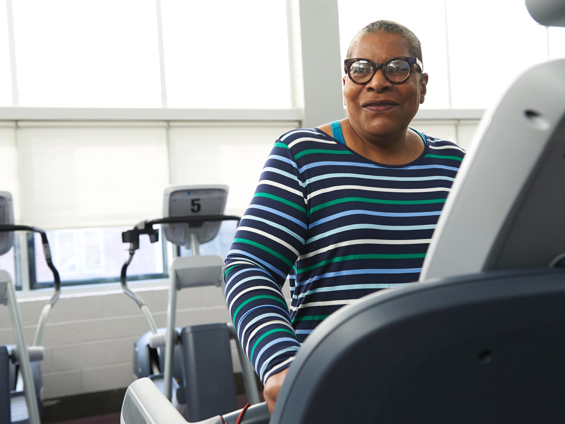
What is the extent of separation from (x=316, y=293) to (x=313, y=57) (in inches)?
152

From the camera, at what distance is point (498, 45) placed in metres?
5.12

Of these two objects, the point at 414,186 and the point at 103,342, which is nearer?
the point at 414,186

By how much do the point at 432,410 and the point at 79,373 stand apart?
3.96 m

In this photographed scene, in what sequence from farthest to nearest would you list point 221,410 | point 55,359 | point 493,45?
point 493,45 > point 55,359 > point 221,410

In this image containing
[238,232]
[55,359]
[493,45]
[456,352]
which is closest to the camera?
[456,352]

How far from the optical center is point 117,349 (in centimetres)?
388

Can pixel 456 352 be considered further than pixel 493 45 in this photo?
No

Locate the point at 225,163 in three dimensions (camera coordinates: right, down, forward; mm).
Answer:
(-498, -427, 4390)

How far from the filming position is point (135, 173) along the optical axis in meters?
4.15

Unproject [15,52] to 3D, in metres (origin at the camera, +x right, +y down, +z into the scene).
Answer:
(-2.13, -1.27, 4.04)

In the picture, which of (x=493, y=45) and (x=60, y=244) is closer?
(x=60, y=244)

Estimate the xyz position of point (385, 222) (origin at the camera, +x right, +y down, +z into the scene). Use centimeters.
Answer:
(17, 2, 84)

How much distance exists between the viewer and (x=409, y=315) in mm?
319

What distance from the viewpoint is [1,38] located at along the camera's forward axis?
13.1 ft

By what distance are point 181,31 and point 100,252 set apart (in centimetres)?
202

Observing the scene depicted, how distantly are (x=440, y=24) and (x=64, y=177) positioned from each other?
152 inches

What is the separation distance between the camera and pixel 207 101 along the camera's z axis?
4.43 metres

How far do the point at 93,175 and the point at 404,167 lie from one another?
3.61 metres

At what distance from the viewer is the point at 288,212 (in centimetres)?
80

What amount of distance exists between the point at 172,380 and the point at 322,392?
9.91ft

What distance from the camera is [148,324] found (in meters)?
3.84

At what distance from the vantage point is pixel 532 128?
32 cm
